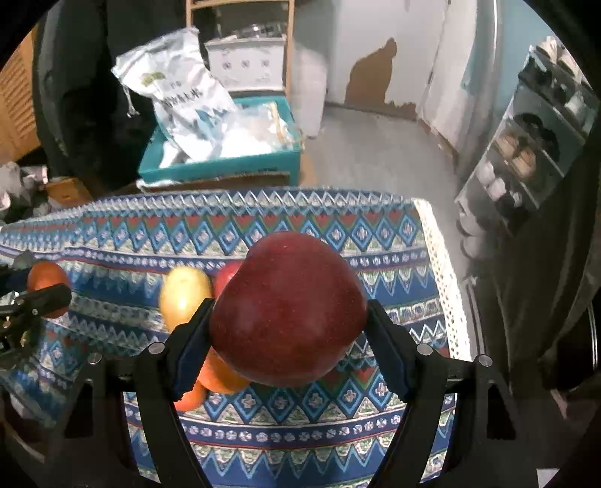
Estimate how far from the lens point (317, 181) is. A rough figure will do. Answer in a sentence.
It's roughly 92 cm from the lens.

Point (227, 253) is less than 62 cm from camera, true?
yes

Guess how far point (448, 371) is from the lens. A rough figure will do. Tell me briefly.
6 cm from the camera.

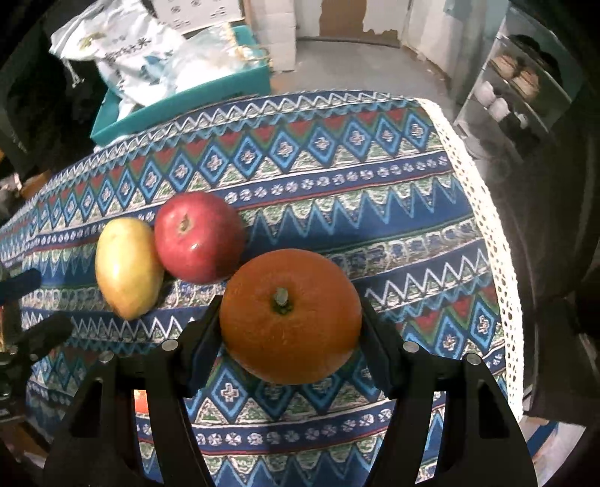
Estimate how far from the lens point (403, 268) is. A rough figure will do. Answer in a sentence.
It's roughly 17 cm from the lens.

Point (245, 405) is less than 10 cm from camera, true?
no

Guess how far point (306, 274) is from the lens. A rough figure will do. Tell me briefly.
9 cm from the camera.

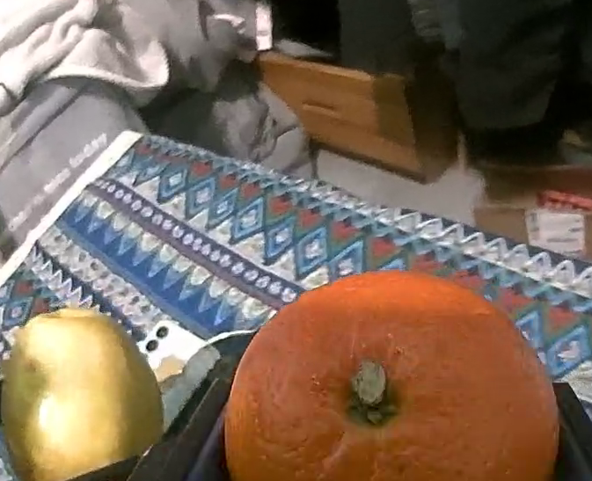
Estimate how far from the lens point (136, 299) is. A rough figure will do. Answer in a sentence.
It's roughly 49 cm from the lens.

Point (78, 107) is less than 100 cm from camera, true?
yes

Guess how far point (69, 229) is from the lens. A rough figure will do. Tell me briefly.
54 cm from the camera.

